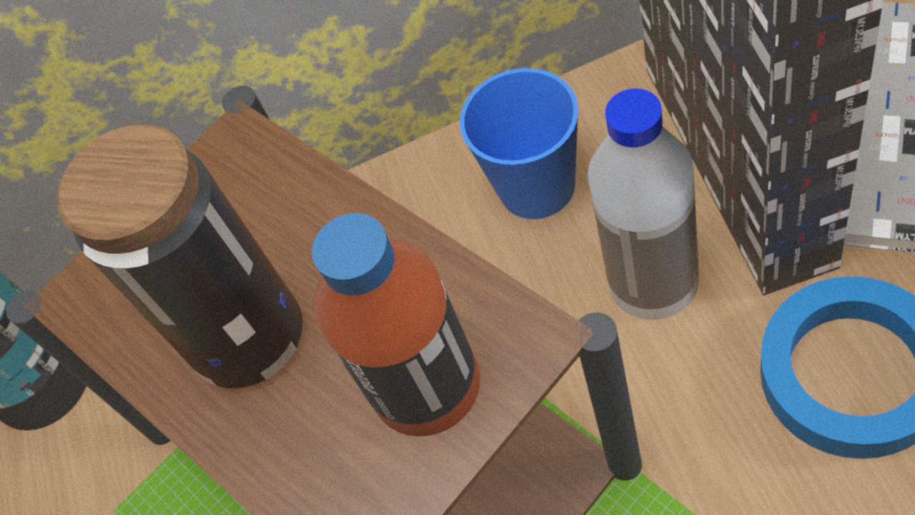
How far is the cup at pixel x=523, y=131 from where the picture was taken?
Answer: 80.3 centimeters
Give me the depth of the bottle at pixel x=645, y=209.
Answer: 63.0 centimeters
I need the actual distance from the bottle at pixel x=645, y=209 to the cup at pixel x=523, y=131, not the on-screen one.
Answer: 19.3 centimeters
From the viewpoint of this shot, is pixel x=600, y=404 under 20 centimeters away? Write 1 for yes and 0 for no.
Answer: 0
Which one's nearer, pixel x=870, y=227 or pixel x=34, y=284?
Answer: pixel x=870, y=227
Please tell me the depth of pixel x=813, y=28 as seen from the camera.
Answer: 52.4 centimeters
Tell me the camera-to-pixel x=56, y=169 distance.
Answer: 103.2 centimeters
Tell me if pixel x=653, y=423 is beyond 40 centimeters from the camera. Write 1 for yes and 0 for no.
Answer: 1
